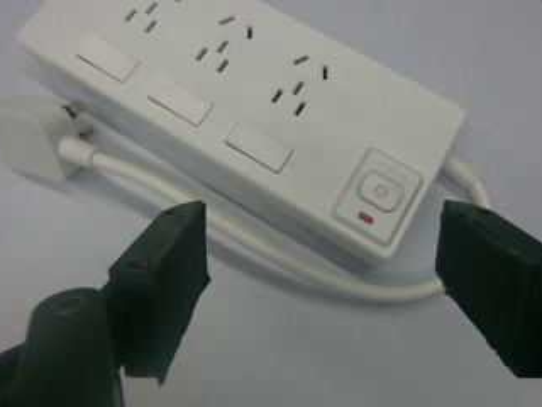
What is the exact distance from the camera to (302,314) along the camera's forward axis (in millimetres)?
173

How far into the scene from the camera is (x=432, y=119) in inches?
6.66

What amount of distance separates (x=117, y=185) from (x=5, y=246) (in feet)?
0.198

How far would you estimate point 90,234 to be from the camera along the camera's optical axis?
0.613 feet

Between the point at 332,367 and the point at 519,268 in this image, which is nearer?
the point at 519,268

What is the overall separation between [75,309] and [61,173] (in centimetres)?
13.5

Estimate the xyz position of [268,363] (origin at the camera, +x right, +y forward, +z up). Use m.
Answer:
(-0.001, 0.168, -0.073)

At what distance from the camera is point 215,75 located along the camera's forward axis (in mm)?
179

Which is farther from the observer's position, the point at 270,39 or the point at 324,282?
the point at 270,39

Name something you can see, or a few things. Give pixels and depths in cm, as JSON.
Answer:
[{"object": "power button", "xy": [376, 192], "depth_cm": 15.9}, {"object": "white plug", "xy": [24, 134], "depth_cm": 16.8}]

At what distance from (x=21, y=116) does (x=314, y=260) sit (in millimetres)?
144

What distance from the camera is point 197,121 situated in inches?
6.82

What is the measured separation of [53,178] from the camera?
0.604 ft

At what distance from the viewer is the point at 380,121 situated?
17.0cm

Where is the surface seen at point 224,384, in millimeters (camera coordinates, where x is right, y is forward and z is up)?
(-21, 167, -81)

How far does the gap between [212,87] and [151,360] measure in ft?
0.448

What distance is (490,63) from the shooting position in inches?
8.00
